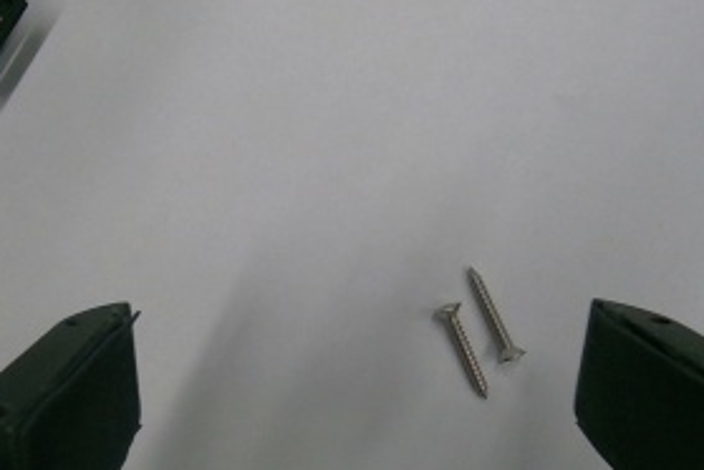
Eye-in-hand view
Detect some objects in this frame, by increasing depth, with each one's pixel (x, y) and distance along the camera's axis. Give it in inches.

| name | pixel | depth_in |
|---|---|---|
| metal screw | [508, 352] | 5.2 |
| metal screw | [450, 312] | 5.3 |

